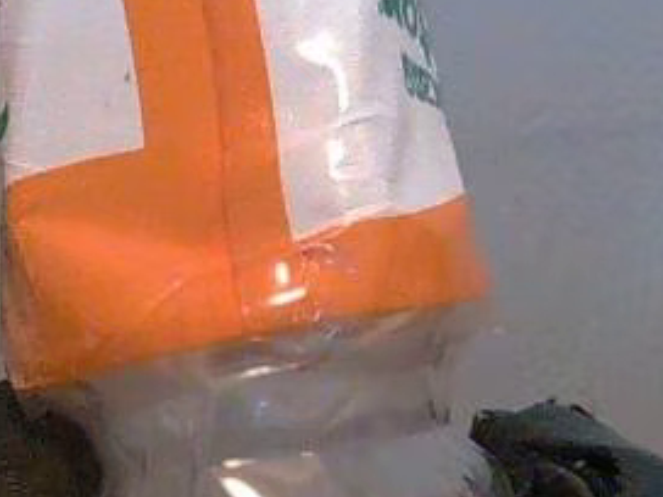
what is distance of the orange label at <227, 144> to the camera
7.5 centimetres

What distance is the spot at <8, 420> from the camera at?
8.0 centimetres

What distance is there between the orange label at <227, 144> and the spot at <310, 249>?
1.0 centimetres

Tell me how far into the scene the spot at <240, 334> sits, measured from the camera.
7.2 centimetres

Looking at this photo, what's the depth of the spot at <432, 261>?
7.8 centimetres

